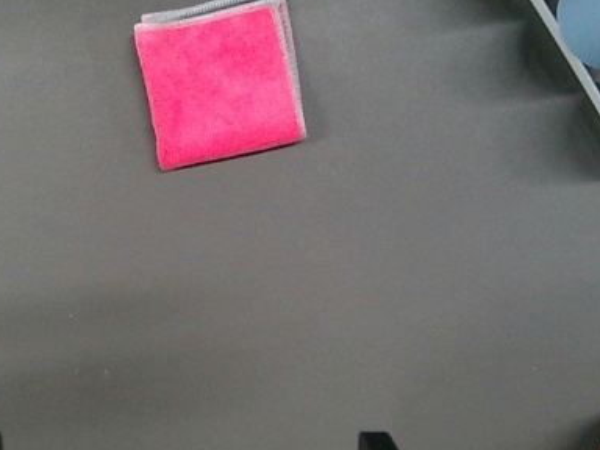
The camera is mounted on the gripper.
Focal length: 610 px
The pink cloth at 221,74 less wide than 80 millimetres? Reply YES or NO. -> NO.
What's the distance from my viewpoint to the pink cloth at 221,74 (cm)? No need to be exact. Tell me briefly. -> Relative to the camera, the pink cloth at 221,74 sits at a depth of 47 centimetres.
